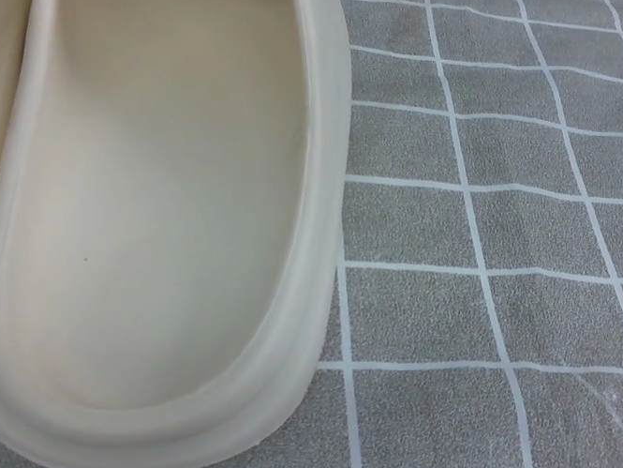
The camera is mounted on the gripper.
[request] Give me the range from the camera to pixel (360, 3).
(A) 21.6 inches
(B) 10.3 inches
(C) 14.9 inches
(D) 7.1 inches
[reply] C
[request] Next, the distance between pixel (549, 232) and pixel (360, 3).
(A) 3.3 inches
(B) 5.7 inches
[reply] B
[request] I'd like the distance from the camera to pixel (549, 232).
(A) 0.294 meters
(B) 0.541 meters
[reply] A
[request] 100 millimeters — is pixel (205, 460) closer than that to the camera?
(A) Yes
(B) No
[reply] B
